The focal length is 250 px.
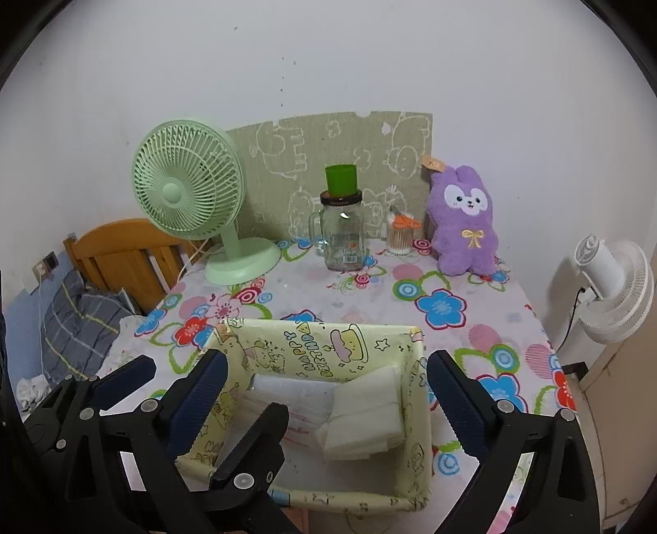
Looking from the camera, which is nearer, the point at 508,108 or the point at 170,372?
the point at 170,372

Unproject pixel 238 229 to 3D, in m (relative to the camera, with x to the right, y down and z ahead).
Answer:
(-0.225, -0.134, 0.610)

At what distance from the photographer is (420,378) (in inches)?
6.60

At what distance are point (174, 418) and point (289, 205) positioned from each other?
0.54 meters

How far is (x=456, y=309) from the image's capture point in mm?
348

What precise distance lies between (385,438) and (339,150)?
1.616 ft

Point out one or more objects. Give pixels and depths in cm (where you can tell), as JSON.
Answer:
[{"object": "white fan", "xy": [612, 284]}, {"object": "clear plastic packet", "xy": [292, 394]}, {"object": "yellow box", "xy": [419, 411], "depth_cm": 15.0}, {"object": "purple plush rabbit", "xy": [464, 222], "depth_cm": 38.8}]

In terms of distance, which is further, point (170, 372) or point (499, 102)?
point (499, 102)

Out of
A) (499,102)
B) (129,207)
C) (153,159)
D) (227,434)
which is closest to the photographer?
(227,434)

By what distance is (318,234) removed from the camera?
58.5 cm

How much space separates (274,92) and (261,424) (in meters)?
0.55

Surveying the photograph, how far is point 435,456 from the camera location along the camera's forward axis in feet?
0.61

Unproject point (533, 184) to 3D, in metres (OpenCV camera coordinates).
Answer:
(0.481, -0.226, 0.409)

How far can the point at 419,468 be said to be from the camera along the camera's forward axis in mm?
116

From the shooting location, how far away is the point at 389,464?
0.18 metres

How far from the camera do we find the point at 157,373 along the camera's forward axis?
29.8cm

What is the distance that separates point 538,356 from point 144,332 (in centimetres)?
64.3

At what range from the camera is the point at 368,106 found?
1.320ft
